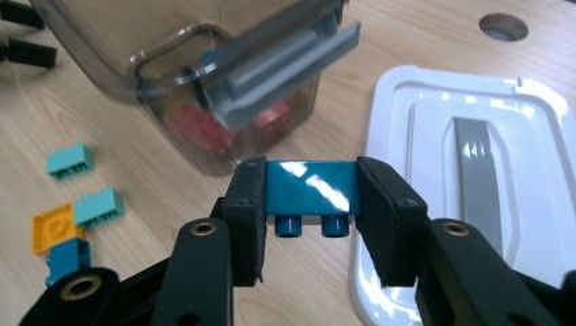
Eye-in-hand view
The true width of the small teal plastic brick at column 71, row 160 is 2.3 cm.
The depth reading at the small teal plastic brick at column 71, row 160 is 24.9 cm.
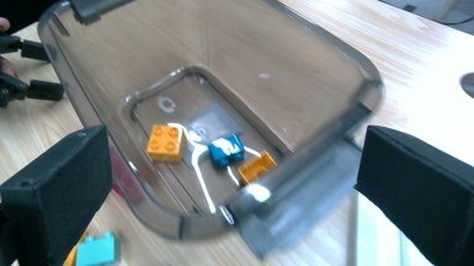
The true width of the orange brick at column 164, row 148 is 3.4 cm.
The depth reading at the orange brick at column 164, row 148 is 26.2 cm.
